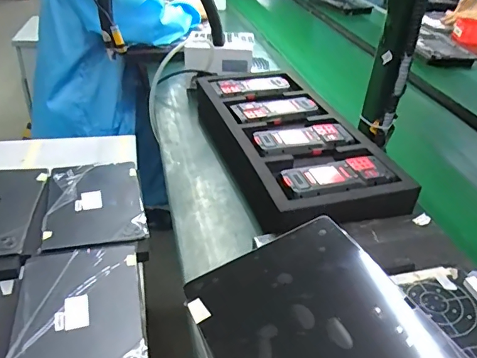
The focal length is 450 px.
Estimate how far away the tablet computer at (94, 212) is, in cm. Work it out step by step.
Edge pixels: (41, 227), (148, 227)
Physical span ≈ 19.6 cm
Span in the image = 148 − 41 = 107 px
Depth = focal length × physical span / span in the image = 450 × 19.6 / 107 = 82.4 cm
